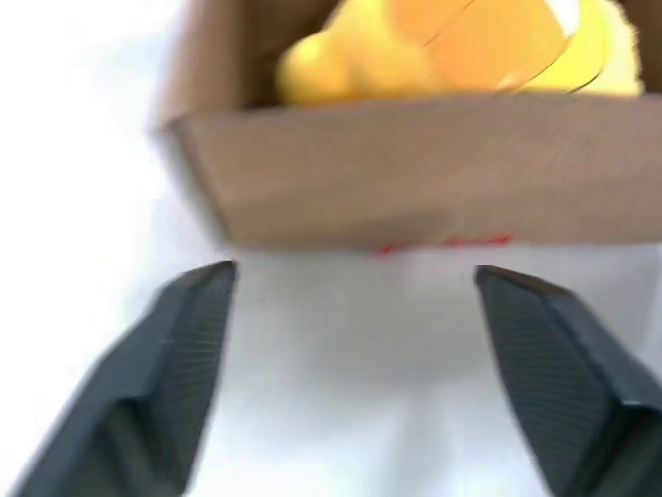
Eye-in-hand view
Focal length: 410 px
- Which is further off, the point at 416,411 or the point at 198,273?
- The point at 416,411
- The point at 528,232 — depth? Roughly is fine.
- Approx. 131 millimeters
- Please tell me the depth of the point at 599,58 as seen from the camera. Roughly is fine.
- Approx. 114 millimeters
